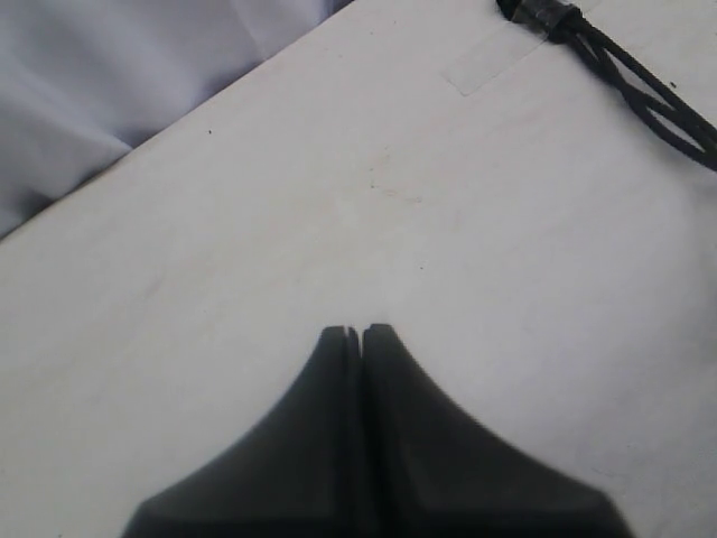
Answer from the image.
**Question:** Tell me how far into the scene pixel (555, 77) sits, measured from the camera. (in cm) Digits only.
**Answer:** 37.8

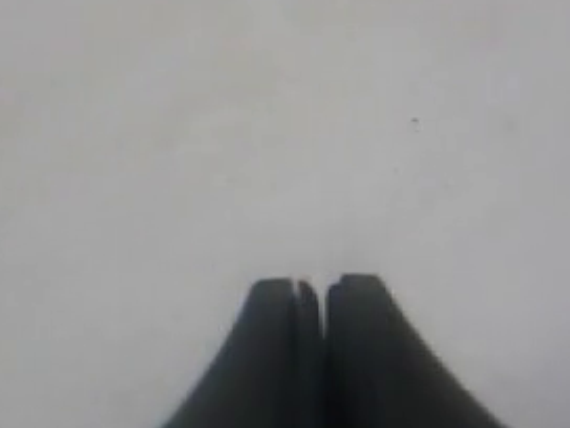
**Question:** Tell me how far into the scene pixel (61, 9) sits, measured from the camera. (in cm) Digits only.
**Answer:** 36.9

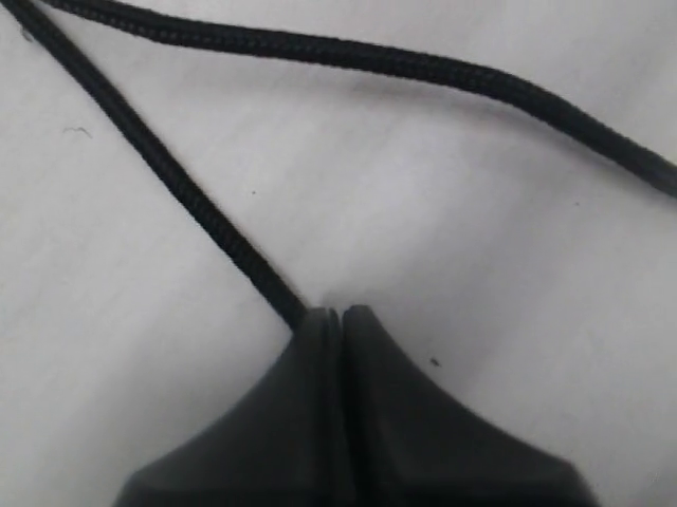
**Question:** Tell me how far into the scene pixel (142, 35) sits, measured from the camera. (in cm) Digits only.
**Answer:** 14.1

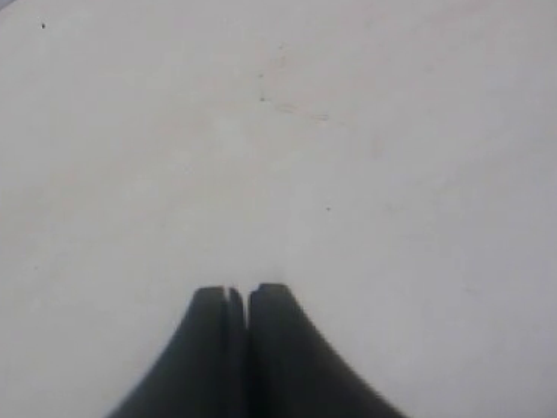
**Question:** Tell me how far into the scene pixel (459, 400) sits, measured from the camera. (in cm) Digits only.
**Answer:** 31.8

